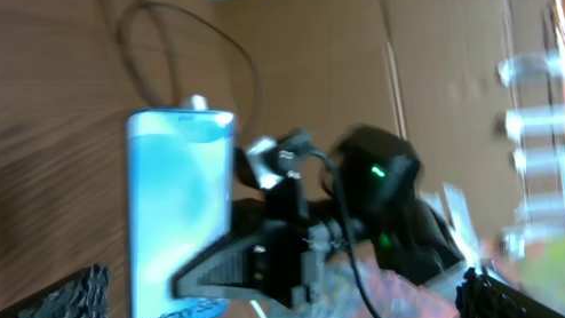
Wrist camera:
Say how far the tool tip is from the phone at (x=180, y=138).
Answer:
roughly 177 millimetres
